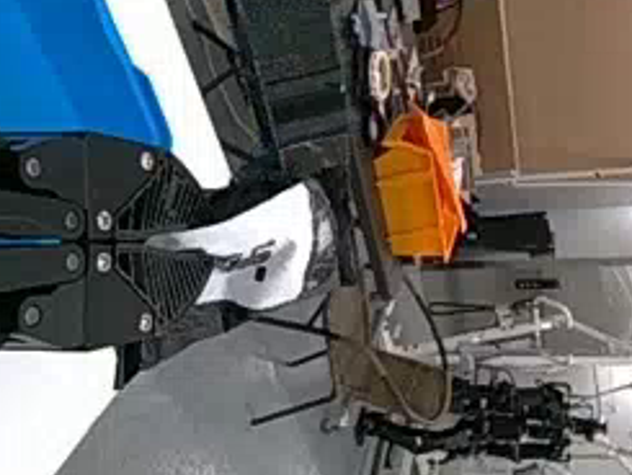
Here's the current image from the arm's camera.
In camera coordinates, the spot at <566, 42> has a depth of 3.14 m.
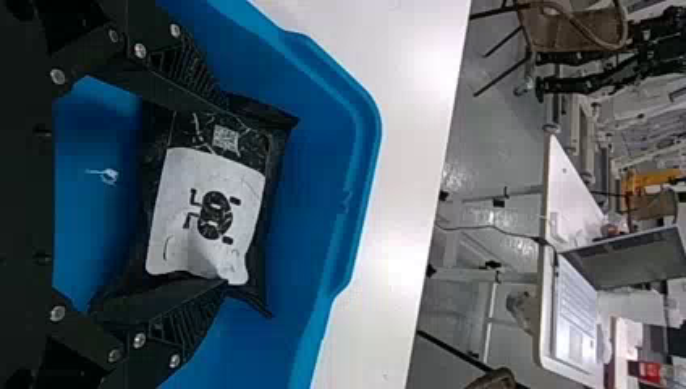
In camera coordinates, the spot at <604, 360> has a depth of 1.02 m.
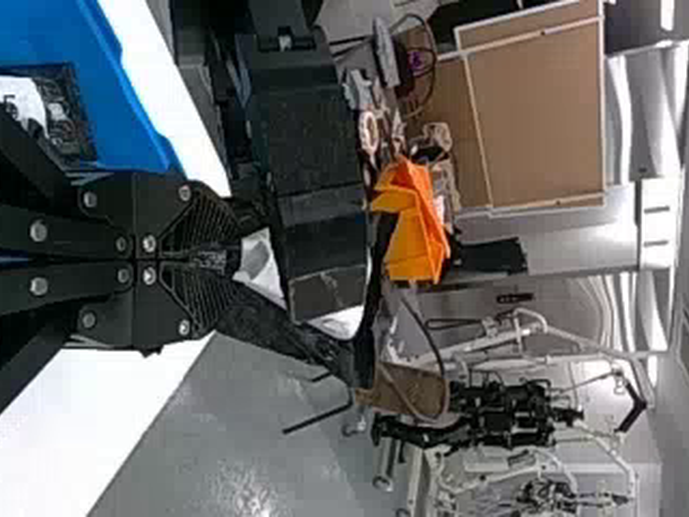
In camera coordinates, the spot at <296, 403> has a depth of 2.39 m.
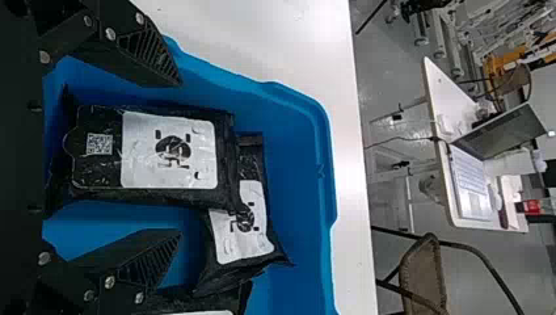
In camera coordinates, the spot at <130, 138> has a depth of 0.19 m.
